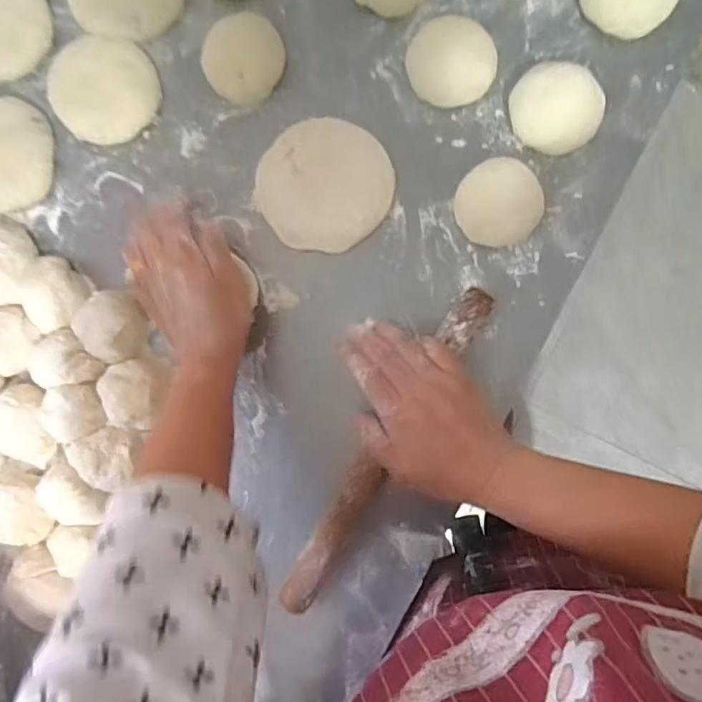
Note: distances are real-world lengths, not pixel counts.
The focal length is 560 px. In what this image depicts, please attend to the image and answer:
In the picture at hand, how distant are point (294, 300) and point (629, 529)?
11.56 inches

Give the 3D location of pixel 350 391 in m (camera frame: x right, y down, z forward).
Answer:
(-0.001, 0.034, 0.464)

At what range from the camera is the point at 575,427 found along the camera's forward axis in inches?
49.19

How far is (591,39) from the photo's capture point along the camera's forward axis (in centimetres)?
45.4

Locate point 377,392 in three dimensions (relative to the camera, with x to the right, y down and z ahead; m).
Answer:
(0.020, 0.031, 0.415)

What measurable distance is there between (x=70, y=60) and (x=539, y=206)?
403 millimetres

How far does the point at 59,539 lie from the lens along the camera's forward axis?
455 millimetres

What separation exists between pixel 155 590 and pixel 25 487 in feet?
0.77

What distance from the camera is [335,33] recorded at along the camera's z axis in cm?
46.8

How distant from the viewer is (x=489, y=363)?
453 millimetres

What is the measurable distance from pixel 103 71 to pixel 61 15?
8.0 cm

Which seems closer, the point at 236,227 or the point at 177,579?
the point at 177,579

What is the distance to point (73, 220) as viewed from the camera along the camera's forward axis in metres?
0.48

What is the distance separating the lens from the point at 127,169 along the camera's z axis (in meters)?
0.48

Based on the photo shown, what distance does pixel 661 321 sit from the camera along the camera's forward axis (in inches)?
47.01

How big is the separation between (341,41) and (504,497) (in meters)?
0.38

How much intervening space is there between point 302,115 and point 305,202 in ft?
0.25

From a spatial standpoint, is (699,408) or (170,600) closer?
(170,600)

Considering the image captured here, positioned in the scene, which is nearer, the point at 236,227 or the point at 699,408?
the point at 236,227

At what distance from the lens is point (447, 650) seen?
249 mm

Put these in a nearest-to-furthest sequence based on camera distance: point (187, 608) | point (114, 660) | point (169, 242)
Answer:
1. point (114, 660)
2. point (187, 608)
3. point (169, 242)

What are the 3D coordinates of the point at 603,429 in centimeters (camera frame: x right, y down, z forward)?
(55.5, 17.3, 123.1)

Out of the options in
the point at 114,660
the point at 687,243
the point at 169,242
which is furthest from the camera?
the point at 687,243
